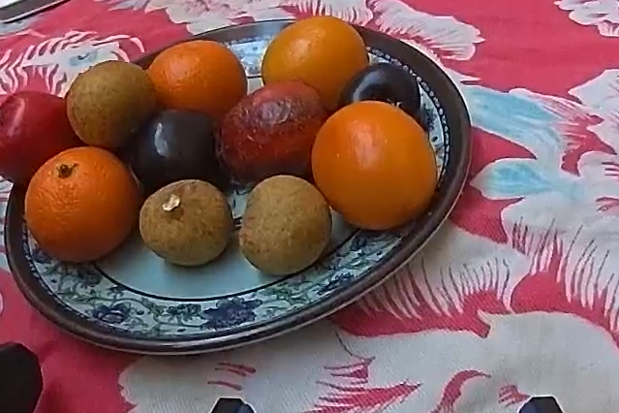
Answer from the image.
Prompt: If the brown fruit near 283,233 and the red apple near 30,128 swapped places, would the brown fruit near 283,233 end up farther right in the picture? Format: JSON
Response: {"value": "no"}

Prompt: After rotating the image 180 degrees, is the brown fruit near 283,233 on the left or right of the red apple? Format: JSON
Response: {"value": "left"}

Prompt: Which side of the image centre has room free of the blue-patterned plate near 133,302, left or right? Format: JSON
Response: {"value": "right"}

